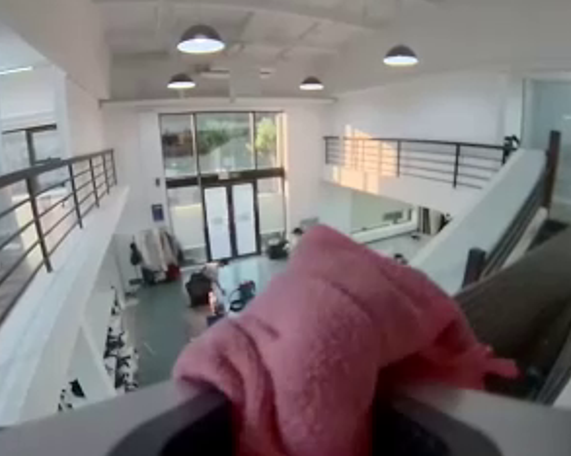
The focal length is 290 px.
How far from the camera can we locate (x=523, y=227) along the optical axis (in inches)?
125.49

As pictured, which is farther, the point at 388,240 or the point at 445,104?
the point at 388,240

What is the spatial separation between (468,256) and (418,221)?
8513 millimetres

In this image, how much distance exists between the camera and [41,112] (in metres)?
4.372

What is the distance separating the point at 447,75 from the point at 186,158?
616.4 cm

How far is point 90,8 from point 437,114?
631.7 centimetres

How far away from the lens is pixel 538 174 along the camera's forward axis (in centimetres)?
326.1

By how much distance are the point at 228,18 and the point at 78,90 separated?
3012 millimetres

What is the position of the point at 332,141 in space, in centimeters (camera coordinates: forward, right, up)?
(818.2, 135.3, 251.5)

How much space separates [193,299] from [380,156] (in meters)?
5.183

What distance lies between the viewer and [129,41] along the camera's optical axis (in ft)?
16.285

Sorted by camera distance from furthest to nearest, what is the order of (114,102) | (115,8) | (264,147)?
(264,147) → (114,102) → (115,8)

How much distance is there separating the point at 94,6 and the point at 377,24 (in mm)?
5217

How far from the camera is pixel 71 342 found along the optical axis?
1.755 metres

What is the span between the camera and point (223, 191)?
7883 mm

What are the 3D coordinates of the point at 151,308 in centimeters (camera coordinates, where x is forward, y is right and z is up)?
(616.2, -302.3, -183.4)

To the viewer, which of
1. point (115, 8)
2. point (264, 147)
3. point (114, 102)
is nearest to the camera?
point (115, 8)

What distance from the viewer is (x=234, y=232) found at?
8.364 meters

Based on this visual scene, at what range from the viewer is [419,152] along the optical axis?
5.660 m

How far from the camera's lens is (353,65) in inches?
247.88

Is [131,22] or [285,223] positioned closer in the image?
[131,22]

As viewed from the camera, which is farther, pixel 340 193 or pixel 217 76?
pixel 340 193

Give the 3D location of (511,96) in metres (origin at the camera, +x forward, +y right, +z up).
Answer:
(4.392, 4.262, 2.460)
